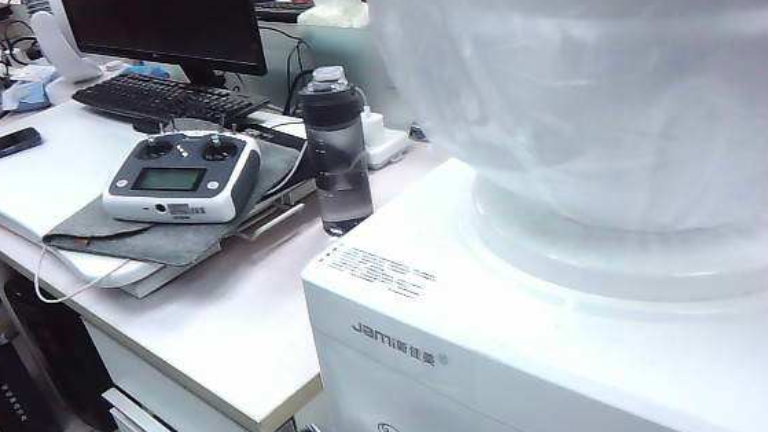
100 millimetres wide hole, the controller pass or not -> No
